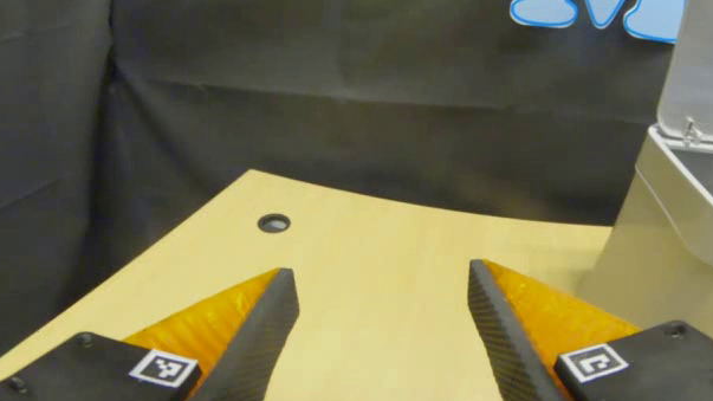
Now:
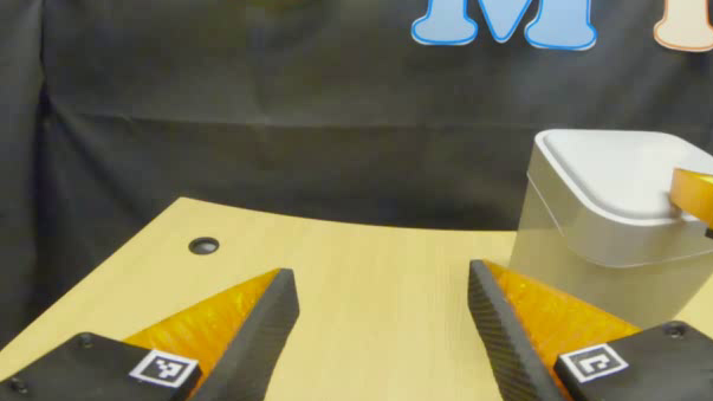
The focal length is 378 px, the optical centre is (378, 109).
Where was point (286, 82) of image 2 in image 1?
[377, 56]
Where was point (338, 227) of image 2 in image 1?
[418, 211]
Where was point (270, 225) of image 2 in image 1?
[345, 204]
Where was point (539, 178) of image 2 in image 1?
[651, 172]
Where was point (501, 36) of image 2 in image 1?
[601, 22]
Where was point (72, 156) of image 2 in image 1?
[137, 124]
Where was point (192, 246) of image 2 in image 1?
[261, 223]
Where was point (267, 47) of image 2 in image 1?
[358, 19]
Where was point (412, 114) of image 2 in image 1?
[506, 97]
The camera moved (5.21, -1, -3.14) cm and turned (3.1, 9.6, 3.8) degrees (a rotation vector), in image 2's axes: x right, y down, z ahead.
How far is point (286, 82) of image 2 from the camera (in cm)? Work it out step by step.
In image 1: (377, 56)
Lens distortion: too large to triangulate
Depth ≈ 69.7 cm
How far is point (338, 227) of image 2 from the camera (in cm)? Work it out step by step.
In image 1: (418, 211)
Lens distortion: too large to triangulate
Depth ≈ 68.6 cm
